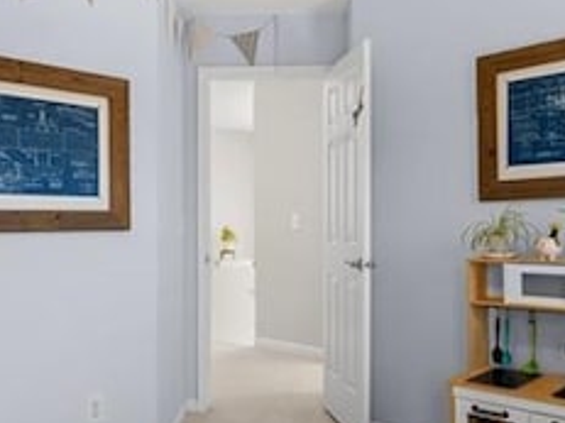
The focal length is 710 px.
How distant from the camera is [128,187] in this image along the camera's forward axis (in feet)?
9.92

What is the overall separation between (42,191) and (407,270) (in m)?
1.76

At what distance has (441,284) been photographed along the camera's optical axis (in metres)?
3.39

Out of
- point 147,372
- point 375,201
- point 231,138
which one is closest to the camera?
point 147,372

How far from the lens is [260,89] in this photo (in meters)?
6.25

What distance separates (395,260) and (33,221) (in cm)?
175

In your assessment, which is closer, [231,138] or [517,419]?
[517,419]

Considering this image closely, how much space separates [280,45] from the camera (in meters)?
4.09

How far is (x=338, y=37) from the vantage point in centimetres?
406

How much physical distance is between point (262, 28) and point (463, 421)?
7.99 ft

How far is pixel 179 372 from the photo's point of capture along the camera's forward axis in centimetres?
392

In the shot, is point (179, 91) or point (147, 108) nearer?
point (147, 108)

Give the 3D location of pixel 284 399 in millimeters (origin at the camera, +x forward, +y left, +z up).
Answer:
(4395, -16, -1152)

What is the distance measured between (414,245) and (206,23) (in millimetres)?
1792

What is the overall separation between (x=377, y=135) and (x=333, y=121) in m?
0.30

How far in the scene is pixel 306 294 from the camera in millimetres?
5913

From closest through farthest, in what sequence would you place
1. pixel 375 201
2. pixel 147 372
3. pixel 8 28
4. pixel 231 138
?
pixel 8 28, pixel 147 372, pixel 375 201, pixel 231 138

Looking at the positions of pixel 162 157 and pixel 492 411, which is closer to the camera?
pixel 492 411

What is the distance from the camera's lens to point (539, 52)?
116 inches

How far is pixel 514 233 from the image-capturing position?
309 centimetres

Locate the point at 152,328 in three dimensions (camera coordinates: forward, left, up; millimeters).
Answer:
(3139, 567, -512)

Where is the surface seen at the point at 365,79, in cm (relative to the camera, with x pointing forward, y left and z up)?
(330, -39, 62)

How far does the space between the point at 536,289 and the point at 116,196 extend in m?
1.75
